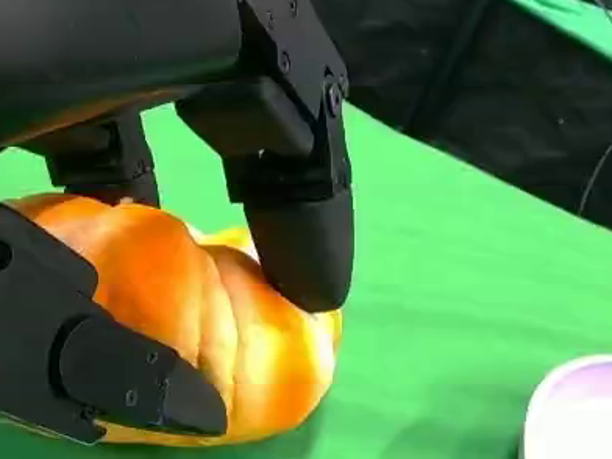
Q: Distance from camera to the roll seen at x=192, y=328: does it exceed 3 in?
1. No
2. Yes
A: 2. Yes
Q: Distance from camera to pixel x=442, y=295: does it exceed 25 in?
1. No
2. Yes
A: 1. No
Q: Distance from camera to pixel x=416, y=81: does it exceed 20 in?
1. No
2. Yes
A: 2. Yes
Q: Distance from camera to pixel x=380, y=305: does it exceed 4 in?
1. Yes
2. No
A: 1. Yes
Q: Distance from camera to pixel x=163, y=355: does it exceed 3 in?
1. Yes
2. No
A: 1. Yes
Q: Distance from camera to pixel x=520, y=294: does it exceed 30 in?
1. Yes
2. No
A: 2. No
